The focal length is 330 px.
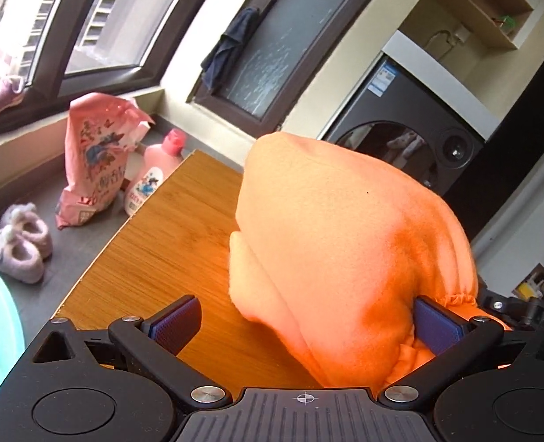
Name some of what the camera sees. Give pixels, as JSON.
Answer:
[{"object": "wooden table", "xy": [163, 245]}, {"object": "single small shoe", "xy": [0, 94]}, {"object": "orange garment", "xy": [347, 232]}]

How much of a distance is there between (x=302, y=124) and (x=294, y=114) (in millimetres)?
57

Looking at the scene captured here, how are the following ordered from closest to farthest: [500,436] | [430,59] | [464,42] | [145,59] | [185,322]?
[500,436] → [185,322] → [430,59] → [145,59] → [464,42]

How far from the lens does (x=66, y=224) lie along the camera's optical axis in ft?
2.491

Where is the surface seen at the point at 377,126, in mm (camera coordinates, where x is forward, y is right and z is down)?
(1276, 438, -400)

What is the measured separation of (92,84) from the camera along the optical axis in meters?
0.926

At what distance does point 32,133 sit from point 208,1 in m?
1.039

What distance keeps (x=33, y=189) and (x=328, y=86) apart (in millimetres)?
1185

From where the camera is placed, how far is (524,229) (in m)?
1.967

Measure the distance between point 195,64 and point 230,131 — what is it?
37.4cm

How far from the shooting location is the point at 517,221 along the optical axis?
1948mm

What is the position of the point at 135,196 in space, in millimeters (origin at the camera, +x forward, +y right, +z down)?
(909, -408, -73)

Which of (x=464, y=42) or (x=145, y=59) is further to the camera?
(x=464, y=42)

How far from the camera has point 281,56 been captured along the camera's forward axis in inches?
52.18

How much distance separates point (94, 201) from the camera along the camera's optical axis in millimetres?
804

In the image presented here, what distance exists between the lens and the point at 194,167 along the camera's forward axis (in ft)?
0.946

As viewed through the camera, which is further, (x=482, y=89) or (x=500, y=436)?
(x=482, y=89)

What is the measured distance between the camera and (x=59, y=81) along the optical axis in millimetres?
729
